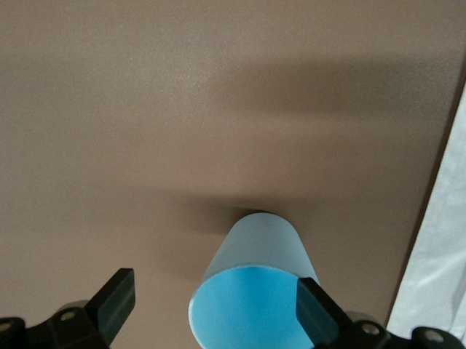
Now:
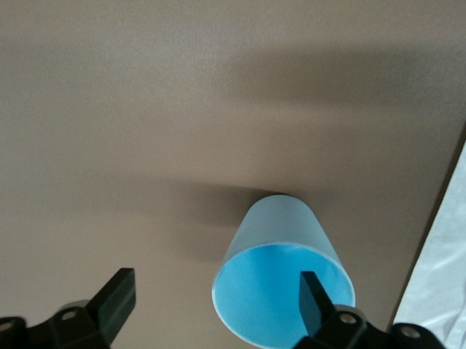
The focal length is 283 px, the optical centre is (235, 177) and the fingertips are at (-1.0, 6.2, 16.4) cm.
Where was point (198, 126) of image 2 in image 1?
[188, 139]
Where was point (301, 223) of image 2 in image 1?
[280, 243]
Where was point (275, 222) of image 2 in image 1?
[254, 242]
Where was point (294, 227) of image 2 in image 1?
[272, 247]
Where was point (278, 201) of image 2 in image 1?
[261, 220]
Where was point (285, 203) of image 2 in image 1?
[268, 222]
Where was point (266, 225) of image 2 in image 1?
[245, 244]
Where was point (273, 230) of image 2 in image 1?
[253, 251]
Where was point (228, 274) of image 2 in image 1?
[206, 293]
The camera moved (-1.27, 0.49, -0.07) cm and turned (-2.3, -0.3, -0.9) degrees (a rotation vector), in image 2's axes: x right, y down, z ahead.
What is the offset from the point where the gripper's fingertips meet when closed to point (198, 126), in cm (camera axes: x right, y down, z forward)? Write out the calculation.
Match in image 1: (188, 139)
Lens distortion: small
With the camera's turn undone = (188, 139) rotated by (2.3, 0.3, 0.9) degrees = (190, 127)
Shift in x = 190 - 198 = -8 px, too small to triangulate
Depth ~ 20.7 cm
Right of the camera = (x - centre x) * depth / focal length = (198 - 235) * 20.7 / 283 = -2.7 cm
Down from the camera = (y - centre y) * depth / focal length = (126 - 177) * 20.7 / 283 = -3.7 cm
Offset = (right, down, depth) - fingertips = (-2.7, -3.7, 20.7) - (-1.0, 6.2, 16.4) = (-1.7, -9.9, 4.3) cm
Would the fingertips close on that exact spot? no
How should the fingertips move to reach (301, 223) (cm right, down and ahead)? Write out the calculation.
Match in image 1: (280, 243)
Lens distortion: small
With the camera's turn undone = (280, 243) rotated by (2.3, 0.3, 0.9) degrees = (280, 232)
Shift in x = 280 - 301 = -21 px
Pixels from centre = 280 - 235 = 45 px
Depth = (focal length * move right - pixels from centre * move ahead) / shift = (283 * (-1.27) - 45 * (-0.07)) / (-21) = (-359.41 - (-3.15)) / (-21) = -356.26 / (-21) = 17.0 cm
Right of the camera = (x - centre x) * depth / focal length = (301 - 235) * 17.0 / 283 = 4.0 cm
Down from the camera = (y - centre y) * depth / focal length = (223 - 177) * 17.0 / 283 = 2.8 cm
Offset = (right, down, depth) - fingertips = (4.0, 2.8, 17.0) - (-1.0, 6.2, 16.4) = (5.0, -3.4, 0.6) cm
Would the fingertips close on that exact spot? no
